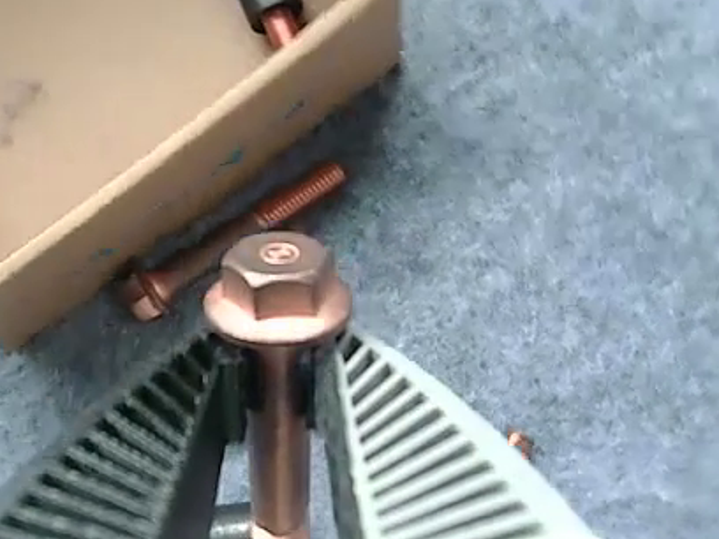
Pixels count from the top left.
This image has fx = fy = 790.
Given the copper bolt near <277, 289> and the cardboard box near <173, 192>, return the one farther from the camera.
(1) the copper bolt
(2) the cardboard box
2
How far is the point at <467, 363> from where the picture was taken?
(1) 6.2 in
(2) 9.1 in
2
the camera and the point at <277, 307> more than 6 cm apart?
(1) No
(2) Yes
2
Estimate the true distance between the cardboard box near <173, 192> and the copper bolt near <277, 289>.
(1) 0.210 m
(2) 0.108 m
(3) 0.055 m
2
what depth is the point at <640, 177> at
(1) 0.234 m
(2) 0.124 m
1
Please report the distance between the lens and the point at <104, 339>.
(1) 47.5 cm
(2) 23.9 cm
2
